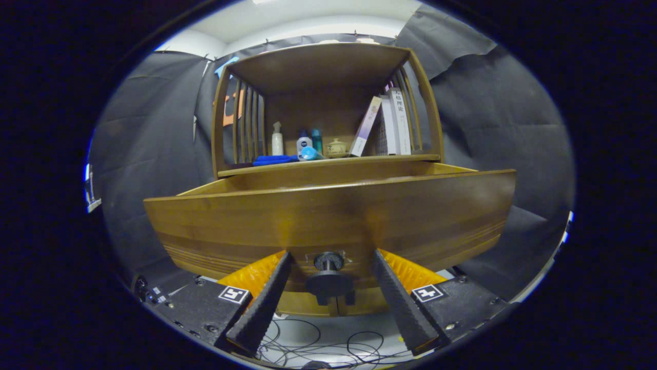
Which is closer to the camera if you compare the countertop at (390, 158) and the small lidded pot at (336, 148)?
the countertop

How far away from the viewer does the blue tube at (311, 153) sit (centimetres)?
35.0 cm

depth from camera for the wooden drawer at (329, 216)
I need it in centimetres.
12.6 cm

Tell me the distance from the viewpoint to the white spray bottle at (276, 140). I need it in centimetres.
61.0 cm

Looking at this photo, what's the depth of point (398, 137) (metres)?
0.474 m

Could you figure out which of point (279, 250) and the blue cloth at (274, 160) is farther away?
the blue cloth at (274, 160)

